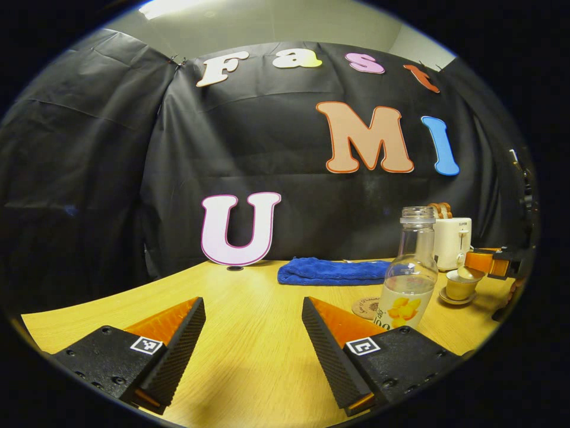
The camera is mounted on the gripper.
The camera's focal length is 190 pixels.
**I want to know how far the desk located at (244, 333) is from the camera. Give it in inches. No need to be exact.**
9 inches

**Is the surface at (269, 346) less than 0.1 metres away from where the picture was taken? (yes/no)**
No

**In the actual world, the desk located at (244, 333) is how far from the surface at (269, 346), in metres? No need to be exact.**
0.05 metres

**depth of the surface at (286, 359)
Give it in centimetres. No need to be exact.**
16 centimetres

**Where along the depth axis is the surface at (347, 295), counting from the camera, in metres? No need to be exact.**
0.36 metres

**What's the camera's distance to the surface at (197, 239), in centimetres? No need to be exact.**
69 centimetres

